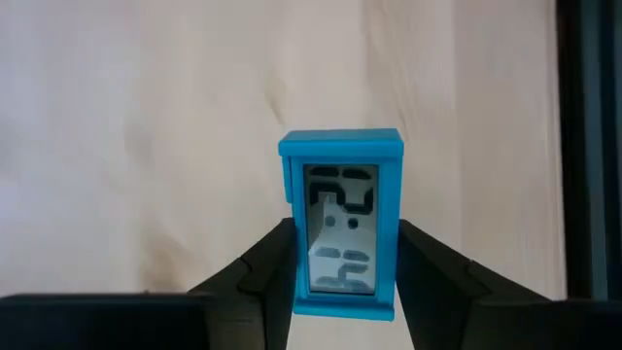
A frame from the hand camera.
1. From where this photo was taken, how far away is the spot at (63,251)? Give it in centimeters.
19.1
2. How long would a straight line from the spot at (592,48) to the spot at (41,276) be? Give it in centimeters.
33.2
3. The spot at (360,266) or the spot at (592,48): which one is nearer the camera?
spot at (360,266)
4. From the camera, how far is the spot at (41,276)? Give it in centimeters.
19.4
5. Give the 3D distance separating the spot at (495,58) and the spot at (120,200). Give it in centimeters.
22.2
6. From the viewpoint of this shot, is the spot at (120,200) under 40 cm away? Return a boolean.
True
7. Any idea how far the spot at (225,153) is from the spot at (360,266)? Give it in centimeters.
10.8
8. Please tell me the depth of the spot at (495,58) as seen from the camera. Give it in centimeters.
15.9
